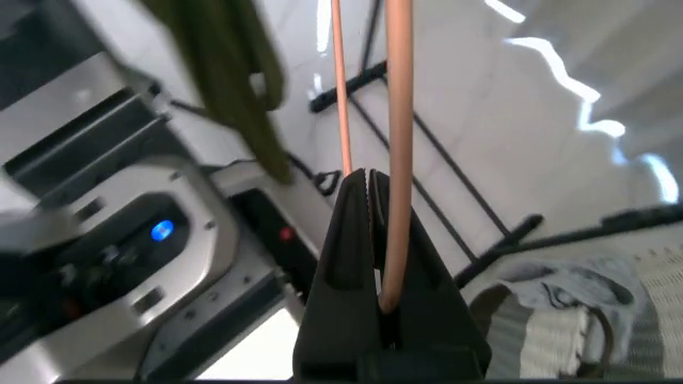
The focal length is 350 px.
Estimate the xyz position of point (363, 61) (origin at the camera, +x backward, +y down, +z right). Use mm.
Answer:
(-1082, -411, 77)

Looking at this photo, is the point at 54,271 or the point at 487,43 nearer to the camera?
the point at 54,271

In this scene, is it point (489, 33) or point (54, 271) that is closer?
point (54, 271)

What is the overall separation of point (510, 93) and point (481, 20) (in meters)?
0.313

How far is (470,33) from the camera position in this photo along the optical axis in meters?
1.278

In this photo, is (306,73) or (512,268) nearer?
(512,268)

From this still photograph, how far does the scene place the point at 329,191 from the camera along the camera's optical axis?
106.4 centimetres

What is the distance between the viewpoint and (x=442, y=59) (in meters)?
1.246

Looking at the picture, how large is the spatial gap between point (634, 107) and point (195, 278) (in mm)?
1364

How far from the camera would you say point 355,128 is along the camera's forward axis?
1.147m

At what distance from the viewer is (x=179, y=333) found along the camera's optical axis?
0.316 metres

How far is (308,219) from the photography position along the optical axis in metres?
0.814

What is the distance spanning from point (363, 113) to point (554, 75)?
0.732 meters

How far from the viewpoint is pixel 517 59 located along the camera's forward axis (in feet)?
4.132

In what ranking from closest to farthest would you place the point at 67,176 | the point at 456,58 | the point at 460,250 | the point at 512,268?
the point at 67,176
the point at 512,268
the point at 460,250
the point at 456,58

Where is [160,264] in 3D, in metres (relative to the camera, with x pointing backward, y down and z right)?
(-0.327, 0.069, -0.170)

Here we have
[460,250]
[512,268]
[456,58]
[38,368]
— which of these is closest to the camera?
[38,368]

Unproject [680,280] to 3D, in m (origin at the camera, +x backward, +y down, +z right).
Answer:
(-0.701, 0.182, 0.706)

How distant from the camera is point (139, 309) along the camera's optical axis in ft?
0.999

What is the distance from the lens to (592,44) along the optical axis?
1112 mm

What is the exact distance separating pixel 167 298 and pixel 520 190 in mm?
1124

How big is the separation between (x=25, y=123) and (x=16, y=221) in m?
0.099

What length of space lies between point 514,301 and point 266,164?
2.134 ft
